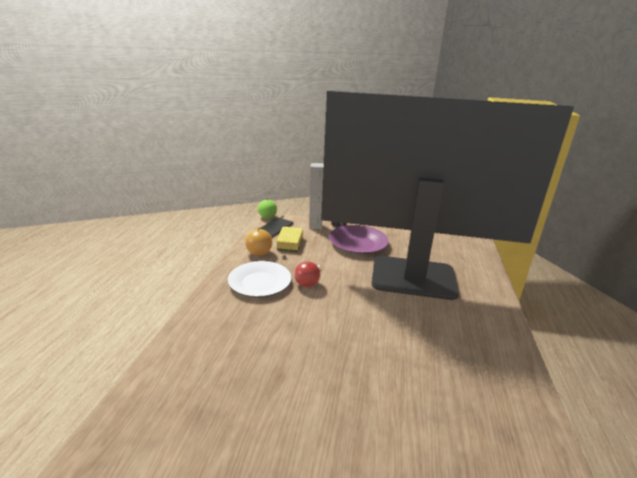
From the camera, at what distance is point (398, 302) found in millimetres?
966

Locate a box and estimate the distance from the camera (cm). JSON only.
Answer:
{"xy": [316, 196], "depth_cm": 125.5}

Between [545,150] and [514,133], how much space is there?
0.080 m

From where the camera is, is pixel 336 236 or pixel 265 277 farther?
pixel 336 236

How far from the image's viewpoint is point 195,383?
0.721 meters

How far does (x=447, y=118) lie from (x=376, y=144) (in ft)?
0.535

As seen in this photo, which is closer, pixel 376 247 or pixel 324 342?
pixel 324 342

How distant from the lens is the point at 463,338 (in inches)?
33.82

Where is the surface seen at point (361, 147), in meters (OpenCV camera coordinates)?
(0.102, -0.214, 0.933)

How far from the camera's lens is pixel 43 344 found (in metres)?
2.075

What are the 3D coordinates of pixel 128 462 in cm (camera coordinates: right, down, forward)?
(-28.0, 33.0, 58.7)

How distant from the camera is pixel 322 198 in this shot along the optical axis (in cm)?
100.9

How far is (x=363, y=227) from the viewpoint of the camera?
1.289 m

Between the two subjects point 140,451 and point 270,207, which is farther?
point 270,207

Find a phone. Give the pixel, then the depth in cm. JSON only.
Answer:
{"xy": [276, 226], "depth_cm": 129.7}

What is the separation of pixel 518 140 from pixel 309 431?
2.381ft

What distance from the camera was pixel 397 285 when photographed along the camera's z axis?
3.327 ft

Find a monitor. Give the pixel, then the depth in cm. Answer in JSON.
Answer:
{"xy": [437, 174], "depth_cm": 92.9}

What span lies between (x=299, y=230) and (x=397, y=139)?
443 mm

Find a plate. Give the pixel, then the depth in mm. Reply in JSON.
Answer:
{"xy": [259, 278], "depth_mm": 1029}

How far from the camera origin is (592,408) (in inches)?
72.37
